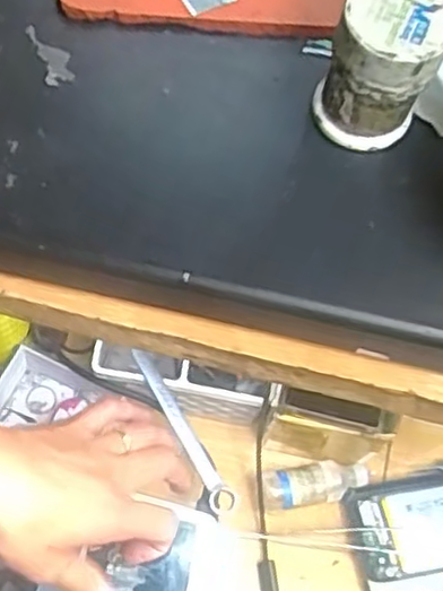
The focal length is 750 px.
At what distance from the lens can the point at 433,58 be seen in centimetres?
24.5

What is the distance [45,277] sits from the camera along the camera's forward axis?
0.869 feet

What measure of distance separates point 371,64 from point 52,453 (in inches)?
10.91

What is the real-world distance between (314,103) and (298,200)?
39 mm

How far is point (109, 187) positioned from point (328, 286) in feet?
0.27

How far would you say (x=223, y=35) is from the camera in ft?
0.98

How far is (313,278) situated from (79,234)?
0.08 m

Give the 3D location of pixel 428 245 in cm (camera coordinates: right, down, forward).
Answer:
(6.8, -1.5, 26.2)

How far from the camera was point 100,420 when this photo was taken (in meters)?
0.47

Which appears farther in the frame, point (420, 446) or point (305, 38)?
point (420, 446)

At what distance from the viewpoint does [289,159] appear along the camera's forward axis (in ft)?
0.91

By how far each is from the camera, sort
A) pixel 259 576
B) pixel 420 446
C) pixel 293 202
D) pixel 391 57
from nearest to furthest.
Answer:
pixel 391 57 → pixel 293 202 → pixel 259 576 → pixel 420 446

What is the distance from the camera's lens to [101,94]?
283mm

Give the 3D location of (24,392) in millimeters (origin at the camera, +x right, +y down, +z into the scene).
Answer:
(-174, 85, 649)

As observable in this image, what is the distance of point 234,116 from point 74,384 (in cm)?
41.9

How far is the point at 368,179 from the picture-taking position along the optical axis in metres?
0.28

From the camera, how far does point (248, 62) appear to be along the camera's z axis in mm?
297

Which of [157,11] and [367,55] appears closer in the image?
[367,55]

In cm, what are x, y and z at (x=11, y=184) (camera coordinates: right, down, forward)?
(-7.2, -3.7, 26.1)

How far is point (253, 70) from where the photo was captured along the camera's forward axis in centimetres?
29.5

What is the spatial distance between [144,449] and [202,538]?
76 mm

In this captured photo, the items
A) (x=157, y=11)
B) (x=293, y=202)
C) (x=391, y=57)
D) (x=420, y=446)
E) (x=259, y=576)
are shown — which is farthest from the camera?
(x=420, y=446)

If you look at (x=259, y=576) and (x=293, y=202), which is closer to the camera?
(x=293, y=202)
